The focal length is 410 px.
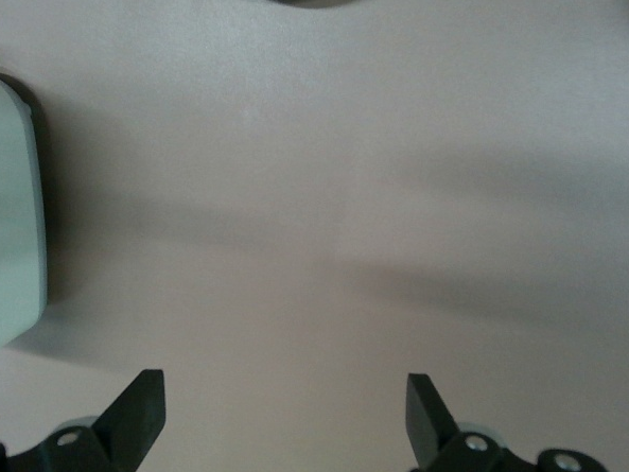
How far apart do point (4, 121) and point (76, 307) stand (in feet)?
0.620

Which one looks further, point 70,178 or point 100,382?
point 100,382

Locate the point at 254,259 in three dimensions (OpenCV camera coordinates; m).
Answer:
(-0.054, 0.021, 0.366)

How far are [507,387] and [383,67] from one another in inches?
11.51

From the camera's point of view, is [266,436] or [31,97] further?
[266,436]

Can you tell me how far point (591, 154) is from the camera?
296 mm

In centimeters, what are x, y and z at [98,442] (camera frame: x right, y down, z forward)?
(-5.5, 5.3, 10.3)

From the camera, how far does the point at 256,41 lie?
31.0 centimetres

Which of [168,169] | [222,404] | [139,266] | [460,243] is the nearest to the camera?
[460,243]

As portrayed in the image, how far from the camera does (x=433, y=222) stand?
0.329m

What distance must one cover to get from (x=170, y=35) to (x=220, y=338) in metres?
0.269

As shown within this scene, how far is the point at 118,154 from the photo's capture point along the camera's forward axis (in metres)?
0.356

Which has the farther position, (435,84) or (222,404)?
(222,404)

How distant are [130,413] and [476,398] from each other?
335 mm

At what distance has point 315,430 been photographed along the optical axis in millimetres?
414

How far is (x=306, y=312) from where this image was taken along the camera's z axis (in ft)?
1.225

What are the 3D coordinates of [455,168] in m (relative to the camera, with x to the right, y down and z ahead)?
(0.107, -0.052, 0.314)

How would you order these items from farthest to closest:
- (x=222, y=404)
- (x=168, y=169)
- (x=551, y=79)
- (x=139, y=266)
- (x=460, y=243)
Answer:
(x=222, y=404)
(x=139, y=266)
(x=168, y=169)
(x=460, y=243)
(x=551, y=79)

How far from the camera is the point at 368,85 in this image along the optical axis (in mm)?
306

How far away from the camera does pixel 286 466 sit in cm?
43.6

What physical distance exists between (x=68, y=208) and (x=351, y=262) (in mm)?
268

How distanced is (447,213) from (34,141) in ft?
1.159

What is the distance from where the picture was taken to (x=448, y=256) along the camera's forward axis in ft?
1.102
